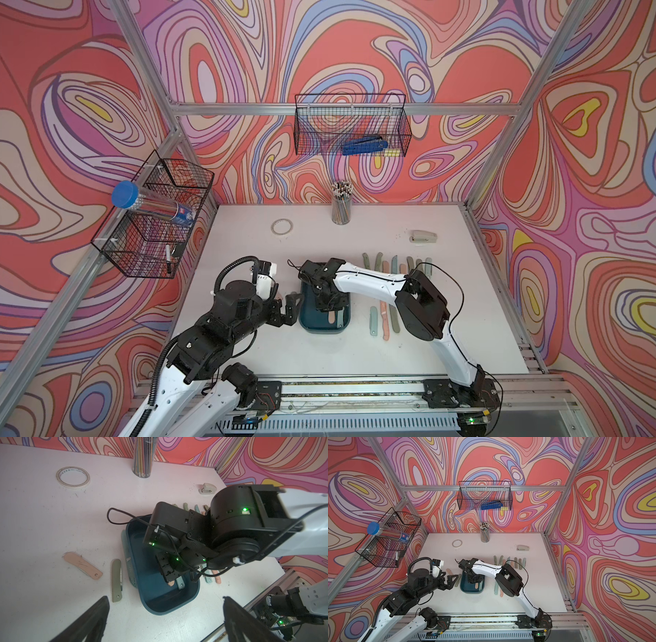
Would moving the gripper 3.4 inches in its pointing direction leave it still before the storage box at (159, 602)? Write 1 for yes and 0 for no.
1
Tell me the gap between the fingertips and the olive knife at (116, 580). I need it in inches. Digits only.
9.4
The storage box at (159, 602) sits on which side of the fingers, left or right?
left
